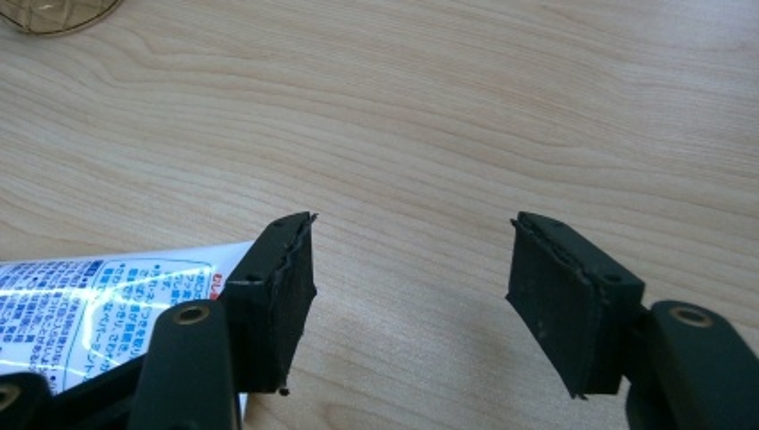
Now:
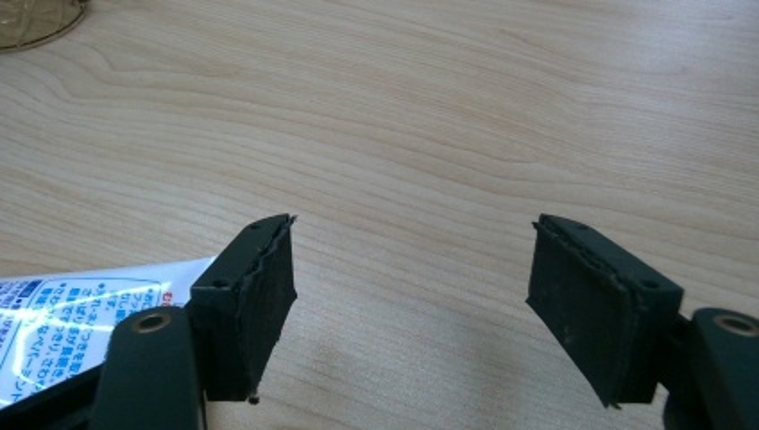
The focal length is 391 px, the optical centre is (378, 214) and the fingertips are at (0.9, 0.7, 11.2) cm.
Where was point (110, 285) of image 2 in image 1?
[164, 267]
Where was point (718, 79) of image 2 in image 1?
out of view
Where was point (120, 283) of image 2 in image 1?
[174, 265]
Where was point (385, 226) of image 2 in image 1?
[426, 211]
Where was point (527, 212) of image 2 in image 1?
[570, 198]
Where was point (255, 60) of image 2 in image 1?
[291, 41]
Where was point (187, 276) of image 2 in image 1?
[231, 260]
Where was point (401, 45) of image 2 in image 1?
[439, 24]
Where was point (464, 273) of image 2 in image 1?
[504, 259]
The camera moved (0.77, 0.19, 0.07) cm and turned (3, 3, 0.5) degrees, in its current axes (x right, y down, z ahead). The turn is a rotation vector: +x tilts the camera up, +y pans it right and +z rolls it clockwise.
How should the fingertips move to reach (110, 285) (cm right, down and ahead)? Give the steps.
Match in image 1: (164, 267)
Lens distortion: small
Corrected for the turn = (164, 267) rotated by (-3, -3, -0.5) degrees = (135, 292)
Disparity in x = 135 - 110 = 25 px
Pixels from centre = 135 - 378 = -243 px
Depth = (focal length * move right - pixels from centre * move ahead) / disparity = (391 * 0.77 - (-243) * 0.07) / 25 = (301.07 - (-17.01)) / 25 = 318.08 / 25 = 12.7 cm
Right of the camera = (x - centre x) * depth / focal length = (110 - 378) * 12.7 / 391 = -8.7 cm
Down from the camera = (y - centre y) * depth / focal length = (285 - 214) * 12.7 / 391 = 2.3 cm
From the fingertips = (right, down, depth) - fingertips = (-8.7, 2.3, 12.7) - (0.9, 0.7, 11.2) = (-9.6, 1.6, 1.5) cm
Would the fingertips close on that exact spot? no
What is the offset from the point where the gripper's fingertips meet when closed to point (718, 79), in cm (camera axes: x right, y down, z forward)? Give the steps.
Match in image 1: out of view, so can't triangulate
Estimated depth ≈ 19.4 cm
Right of the camera ≈ 17.1 cm
Down from the camera ≈ -6.8 cm
From the fingertips = (right, down, depth) - fingertips = (17.1, -6.8, 19.4) - (0.9, 0.7, 11.2) = (16.2, -7.5, 8.2) cm
Would the fingertips close on that exact spot? no
